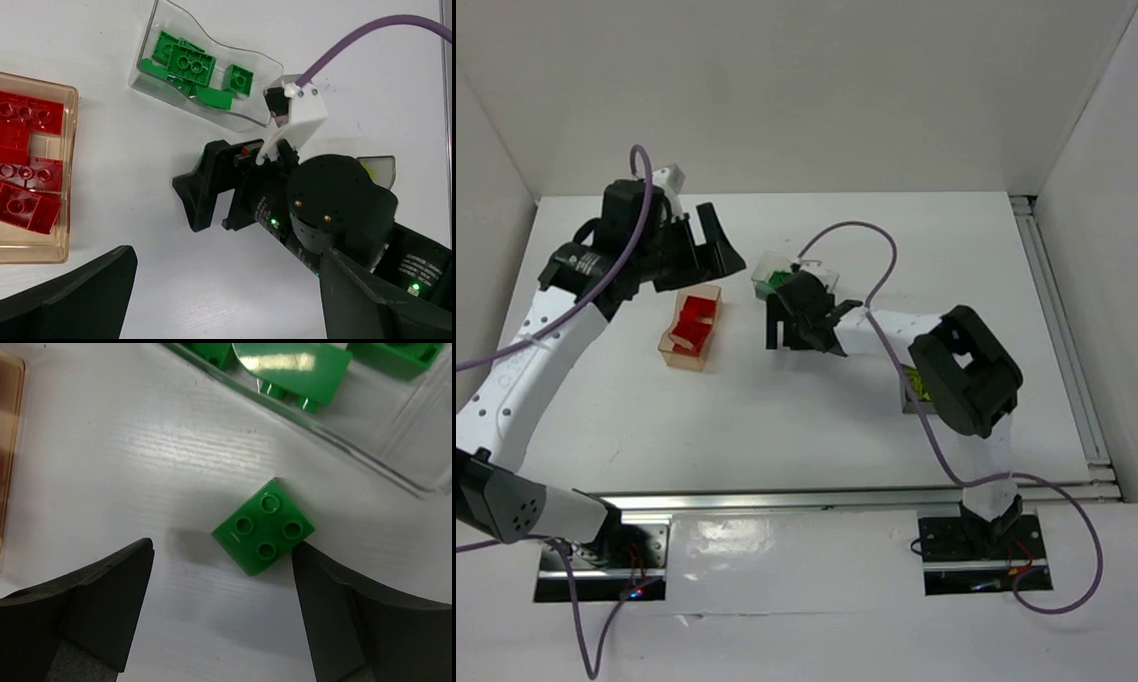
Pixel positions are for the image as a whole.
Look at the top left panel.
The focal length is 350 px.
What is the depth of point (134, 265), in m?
0.15
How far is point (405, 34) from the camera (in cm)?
60.2
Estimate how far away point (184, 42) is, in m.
0.40
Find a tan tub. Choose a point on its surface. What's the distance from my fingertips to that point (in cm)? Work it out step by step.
Where the fingertips would meet: at (220, 255), depth ≈ 14.9 cm
Tan tub: at (17, 238), depth ≈ 35.0 cm
Forward = object depth − fingertip depth = 35.0 − 14.9 = 20.1 cm
Right of the fingertips ≈ -21.4 cm
Down from the fingertips ≈ 0.6 cm
Distance = √(forward² + right² + down²) = √(20.1² + (-21.4)² + 0.6²) = 29.4 cm
